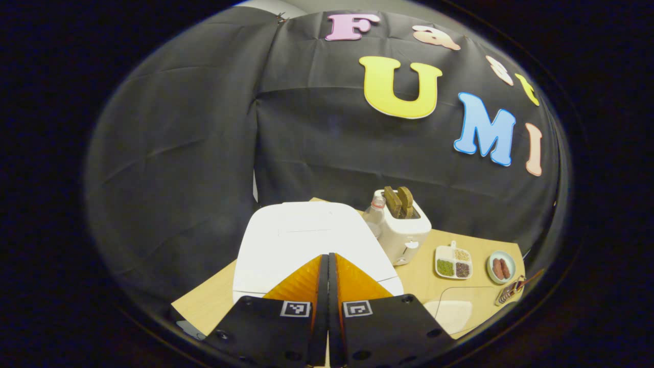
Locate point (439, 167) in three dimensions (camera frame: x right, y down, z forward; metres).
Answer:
(0.492, -0.100, 0.596)

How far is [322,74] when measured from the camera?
1.903ft

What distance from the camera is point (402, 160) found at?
647mm

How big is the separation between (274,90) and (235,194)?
0.66 metres

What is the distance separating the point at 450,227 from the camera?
2.240 ft

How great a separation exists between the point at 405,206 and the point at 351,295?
423 mm

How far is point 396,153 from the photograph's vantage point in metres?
0.64

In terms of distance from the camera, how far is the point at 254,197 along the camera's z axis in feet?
3.00

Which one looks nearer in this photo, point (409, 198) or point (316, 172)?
point (409, 198)

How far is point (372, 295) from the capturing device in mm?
74

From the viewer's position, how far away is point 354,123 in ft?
2.11

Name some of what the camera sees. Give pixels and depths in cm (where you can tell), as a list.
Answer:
- wooden table [214, 296]
- wooden spoon handle [532, 278]
- divided grain dish [453, 261]: 39.5 cm
- white rice cooker [306, 240]
- white toaster [405, 232]: 36.8 cm
- clear bottle [375, 214]

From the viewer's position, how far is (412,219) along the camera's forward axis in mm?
399

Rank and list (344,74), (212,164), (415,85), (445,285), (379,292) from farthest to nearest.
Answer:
(212,164), (344,74), (415,85), (445,285), (379,292)

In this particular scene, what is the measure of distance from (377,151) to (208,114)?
793 millimetres

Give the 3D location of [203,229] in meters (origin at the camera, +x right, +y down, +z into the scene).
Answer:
(-0.618, 0.236, 0.615)

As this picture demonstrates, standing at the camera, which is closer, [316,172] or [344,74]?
[344,74]

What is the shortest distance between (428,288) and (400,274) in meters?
0.11
